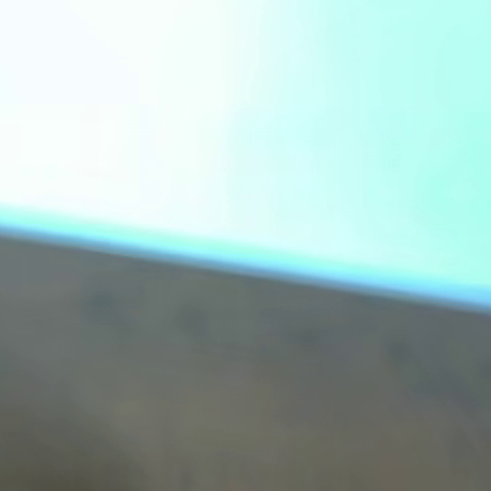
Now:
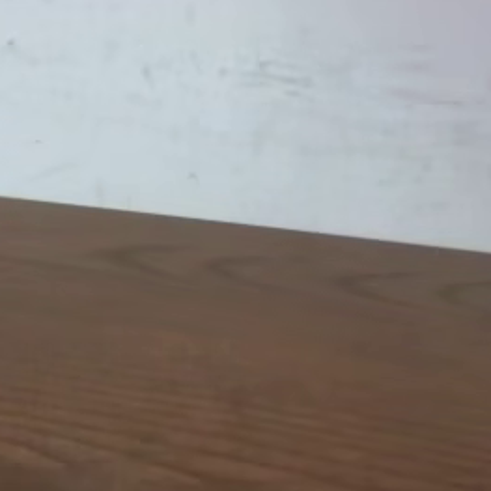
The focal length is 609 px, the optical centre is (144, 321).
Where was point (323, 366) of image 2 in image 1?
[272, 445]
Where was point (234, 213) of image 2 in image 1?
[211, 253]
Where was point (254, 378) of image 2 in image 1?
[208, 458]
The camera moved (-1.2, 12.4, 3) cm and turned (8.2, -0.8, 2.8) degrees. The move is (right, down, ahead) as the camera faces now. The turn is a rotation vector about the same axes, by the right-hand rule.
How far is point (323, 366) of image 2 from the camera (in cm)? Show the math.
Match in image 1: (272, 445)
Lens distortion: small
Without the rotation = (272, 445) rotated by (-8.2, 0.8, -2.8) degrees = (295, 533)
Disparity in y = 533 - 366 = 167 px
Pixels from centre = 533 - 321 = 212 px
Depth = (focal length · move down - pixels from centre · move ahead) / disparity = (609 · 12.4 - 212 · 3) / 167 = (7551.6 - 636) / 167 = 6915.6 / 167 = 41.4 cm
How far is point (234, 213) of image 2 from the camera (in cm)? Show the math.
Match in image 1: (211, 253)
Lens distortion: small
Without the rotation = (211, 253) rotated by (-8.2, 0.8, -2.8) degrees = (218, 337)
Disparity in y = 337 - 213 = 124 px
Pixels from centre = 337 - 321 = 16 px
Depth = (focal length · move down - pixels from centre · move ahead) / disparity = (609 · 12.4 - 16 · 3) / 124 = (7551.6 - 48) / 124 = 7503.6 / 124 = 60.5 cm
